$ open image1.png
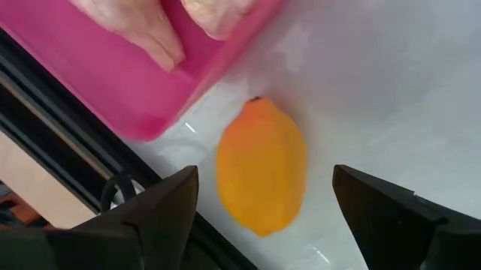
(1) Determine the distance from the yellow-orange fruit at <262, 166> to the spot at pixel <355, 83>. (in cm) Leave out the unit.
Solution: 6.9
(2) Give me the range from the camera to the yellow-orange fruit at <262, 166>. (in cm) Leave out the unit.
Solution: 11.5
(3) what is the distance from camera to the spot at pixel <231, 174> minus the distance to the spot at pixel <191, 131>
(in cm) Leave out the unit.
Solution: -5.4
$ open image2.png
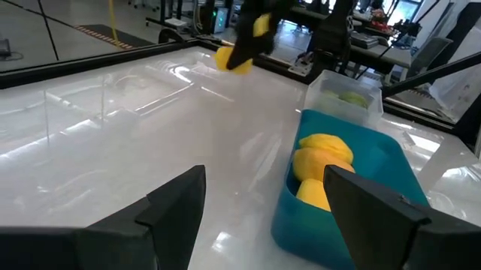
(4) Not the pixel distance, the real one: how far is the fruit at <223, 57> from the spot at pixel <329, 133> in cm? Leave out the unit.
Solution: 22.4
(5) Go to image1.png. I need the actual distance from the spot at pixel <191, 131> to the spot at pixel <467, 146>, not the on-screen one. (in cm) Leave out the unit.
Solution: 16.3
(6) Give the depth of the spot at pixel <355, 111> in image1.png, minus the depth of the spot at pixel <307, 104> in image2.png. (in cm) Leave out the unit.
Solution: -30.5
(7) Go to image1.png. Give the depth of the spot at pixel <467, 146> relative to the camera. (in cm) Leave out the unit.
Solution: 12.7
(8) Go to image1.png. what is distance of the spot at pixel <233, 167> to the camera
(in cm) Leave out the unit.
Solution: 12.1
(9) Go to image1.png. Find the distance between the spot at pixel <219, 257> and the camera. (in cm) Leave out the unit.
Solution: 19.6
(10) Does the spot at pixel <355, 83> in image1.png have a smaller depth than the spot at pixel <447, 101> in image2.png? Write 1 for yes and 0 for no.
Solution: 1
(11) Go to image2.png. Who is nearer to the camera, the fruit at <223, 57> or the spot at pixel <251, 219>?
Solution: spot at pixel <251, 219>
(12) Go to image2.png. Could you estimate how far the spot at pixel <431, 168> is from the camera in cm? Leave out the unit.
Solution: 41.7
